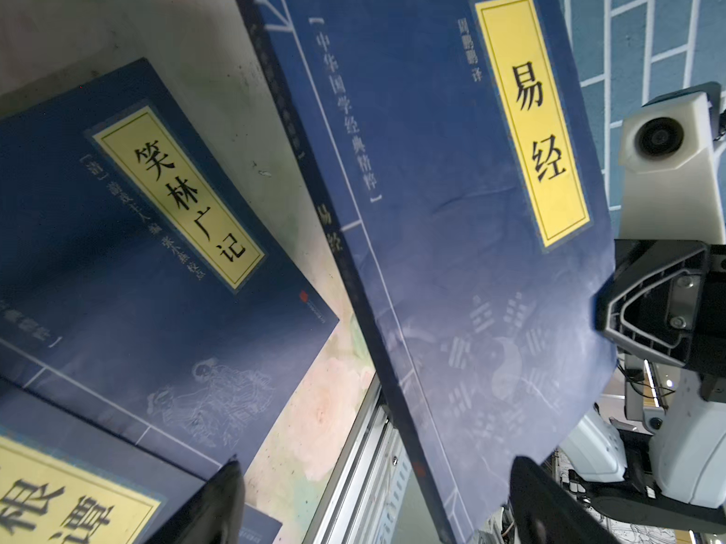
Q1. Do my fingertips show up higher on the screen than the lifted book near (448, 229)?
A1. No.

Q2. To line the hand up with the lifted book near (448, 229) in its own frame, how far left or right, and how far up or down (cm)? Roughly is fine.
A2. The alignment correction needed for the lifted book near (448, 229) in the gripper's own frame is 3 centimetres right and 5 centimetres up.

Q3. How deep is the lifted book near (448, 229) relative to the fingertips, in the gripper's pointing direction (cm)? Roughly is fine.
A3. Something like 6 centimetres.

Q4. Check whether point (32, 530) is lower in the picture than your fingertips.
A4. Yes.

